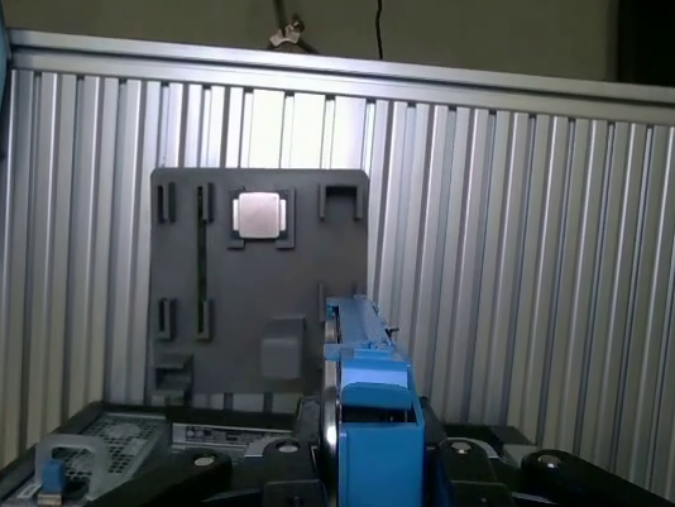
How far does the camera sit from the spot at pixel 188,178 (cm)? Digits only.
46.7
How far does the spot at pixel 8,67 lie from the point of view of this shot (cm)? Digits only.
46.5
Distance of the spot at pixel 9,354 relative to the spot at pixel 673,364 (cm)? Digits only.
66.7
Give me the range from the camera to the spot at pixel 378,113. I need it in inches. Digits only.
19.1
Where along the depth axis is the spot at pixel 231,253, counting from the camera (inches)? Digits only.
18.6
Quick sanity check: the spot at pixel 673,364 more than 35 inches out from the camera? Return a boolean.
false
